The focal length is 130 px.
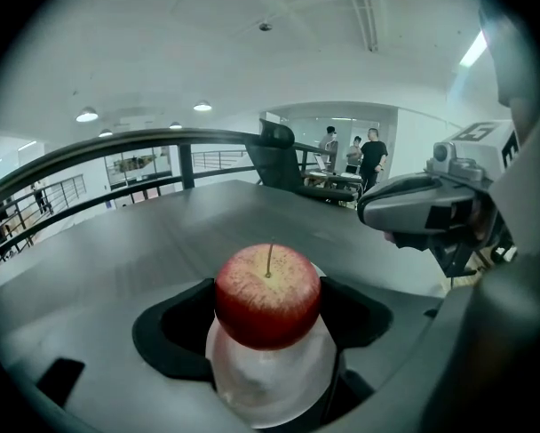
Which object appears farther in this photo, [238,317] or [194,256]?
[194,256]

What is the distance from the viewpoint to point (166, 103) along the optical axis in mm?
3010

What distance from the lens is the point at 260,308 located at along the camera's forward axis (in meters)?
0.072

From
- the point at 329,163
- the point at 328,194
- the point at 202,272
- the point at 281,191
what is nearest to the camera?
the point at 202,272

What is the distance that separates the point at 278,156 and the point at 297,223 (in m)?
0.719

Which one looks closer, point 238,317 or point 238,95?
point 238,317

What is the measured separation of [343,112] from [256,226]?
4.758 meters

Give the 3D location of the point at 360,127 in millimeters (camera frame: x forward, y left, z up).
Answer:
(3252, -2825, 2748)

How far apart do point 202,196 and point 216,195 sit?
0.051 meters

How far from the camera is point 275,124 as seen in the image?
2.609 ft

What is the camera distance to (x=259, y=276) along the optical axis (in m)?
0.086

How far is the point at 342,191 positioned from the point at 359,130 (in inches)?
182.48

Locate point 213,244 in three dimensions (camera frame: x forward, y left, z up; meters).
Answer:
(0.222, 0.099, -0.050)

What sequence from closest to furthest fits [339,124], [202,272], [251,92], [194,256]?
[202,272] < [194,256] < [251,92] < [339,124]

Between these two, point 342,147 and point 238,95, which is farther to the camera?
point 342,147

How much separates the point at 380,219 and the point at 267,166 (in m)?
0.768

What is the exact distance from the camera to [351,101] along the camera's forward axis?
78.28 inches

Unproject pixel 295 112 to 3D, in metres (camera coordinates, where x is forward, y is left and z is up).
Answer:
(3.772, -0.866, 3.483)

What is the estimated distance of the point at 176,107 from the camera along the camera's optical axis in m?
3.455

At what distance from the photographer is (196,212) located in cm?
33.3

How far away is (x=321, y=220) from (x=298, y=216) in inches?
2.31

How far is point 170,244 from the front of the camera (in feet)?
0.694

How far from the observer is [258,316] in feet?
0.232
